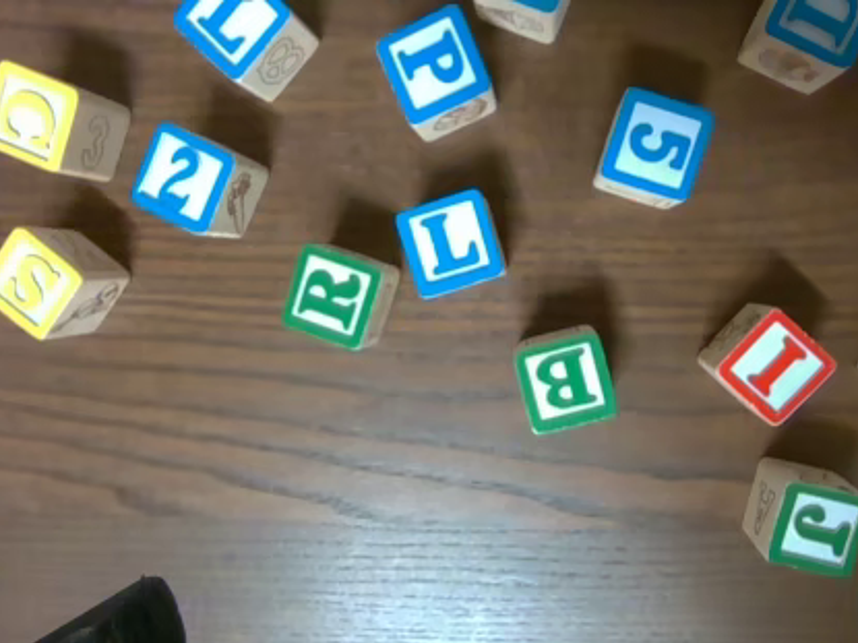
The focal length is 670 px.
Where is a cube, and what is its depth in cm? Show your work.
Location: (433, 63)
Opposite edges: (395, 94), (477, 56)
Size in the image = sqrt((477 - 395)^2 + (94 - 56)^2) = 90 px
Actual size ≈ 2.9 cm
Depth = focal length * actual size / size in the image = 670 * 2.9 / 90 = 21.6 cm
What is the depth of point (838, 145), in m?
0.241
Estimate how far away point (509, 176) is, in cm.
25.0
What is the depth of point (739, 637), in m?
0.271
